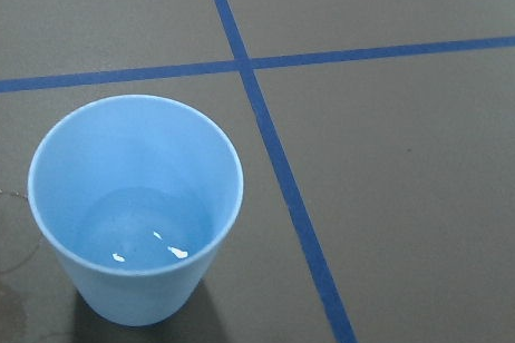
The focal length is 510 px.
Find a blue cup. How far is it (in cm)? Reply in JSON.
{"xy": [135, 179], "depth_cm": 24.5}
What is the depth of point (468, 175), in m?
0.307
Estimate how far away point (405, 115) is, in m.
0.332
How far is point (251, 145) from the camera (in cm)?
30.6
